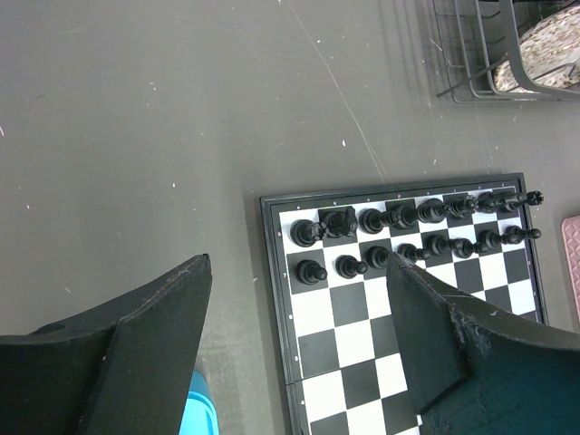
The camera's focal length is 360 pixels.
left or right of the jaws: the pawn @ x=349, y=266
right
how far is the pawn @ x=349, y=266 in front of gripper along the direction its pointing
(Unit: mm) Leave out the unit.
86
